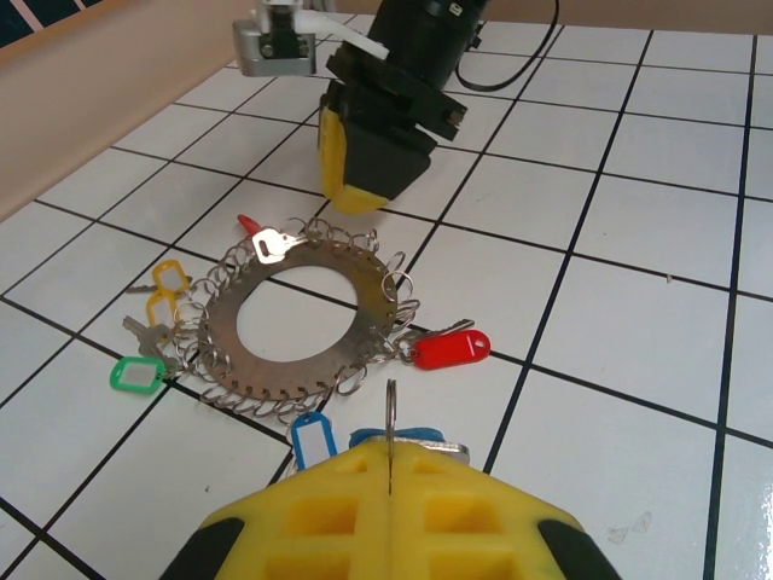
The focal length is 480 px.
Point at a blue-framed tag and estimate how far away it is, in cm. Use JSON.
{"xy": [309, 431], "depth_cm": 26.8}
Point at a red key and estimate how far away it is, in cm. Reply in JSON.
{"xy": [465, 347], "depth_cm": 28.8}
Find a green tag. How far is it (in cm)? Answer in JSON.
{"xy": [135, 373], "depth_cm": 31.2}
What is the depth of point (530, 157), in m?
0.415
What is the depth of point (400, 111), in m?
0.278
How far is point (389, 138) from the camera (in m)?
0.284
